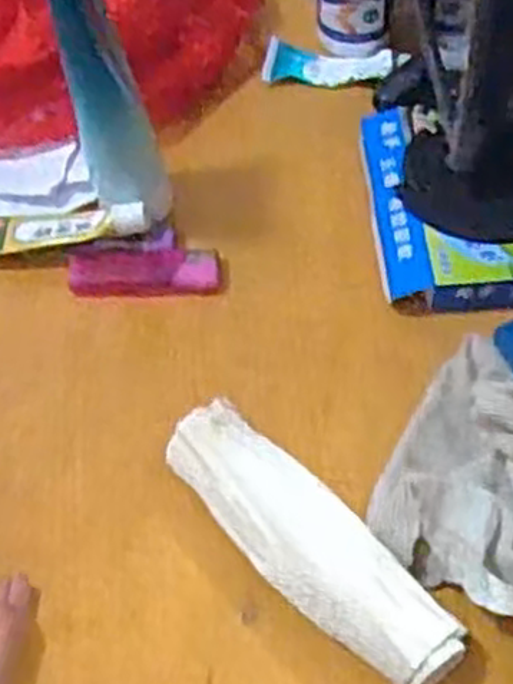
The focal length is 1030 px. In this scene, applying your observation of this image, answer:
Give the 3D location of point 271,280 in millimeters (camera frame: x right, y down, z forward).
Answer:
(8, -33, 554)

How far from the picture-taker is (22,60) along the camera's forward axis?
61.0 centimetres

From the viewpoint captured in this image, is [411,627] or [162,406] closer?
[411,627]

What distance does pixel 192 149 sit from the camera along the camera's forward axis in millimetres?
619

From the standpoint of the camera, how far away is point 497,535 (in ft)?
1.459

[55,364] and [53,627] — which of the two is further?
[55,364]

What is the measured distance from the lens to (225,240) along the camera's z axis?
0.574m

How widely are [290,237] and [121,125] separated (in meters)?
0.113

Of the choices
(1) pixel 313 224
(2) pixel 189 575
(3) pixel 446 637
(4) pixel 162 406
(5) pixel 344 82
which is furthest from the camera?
(5) pixel 344 82

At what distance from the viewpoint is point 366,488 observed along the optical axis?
0.472 metres

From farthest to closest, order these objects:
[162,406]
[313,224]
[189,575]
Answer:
[313,224] → [162,406] → [189,575]

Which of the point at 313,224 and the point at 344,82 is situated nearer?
the point at 313,224

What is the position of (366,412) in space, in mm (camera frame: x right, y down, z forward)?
(54, 34, 499)

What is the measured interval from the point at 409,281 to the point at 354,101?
0.489 feet

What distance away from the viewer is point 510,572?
0.437 metres

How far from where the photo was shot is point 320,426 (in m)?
0.497

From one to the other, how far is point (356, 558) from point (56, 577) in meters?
0.134

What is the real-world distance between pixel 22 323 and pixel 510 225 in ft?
0.869

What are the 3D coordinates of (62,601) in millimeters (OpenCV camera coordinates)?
(-85, 114, 449)

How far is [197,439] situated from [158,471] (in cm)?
3.1

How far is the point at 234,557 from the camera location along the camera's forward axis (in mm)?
459

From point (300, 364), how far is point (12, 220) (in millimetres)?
183

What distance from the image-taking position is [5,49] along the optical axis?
0.617m
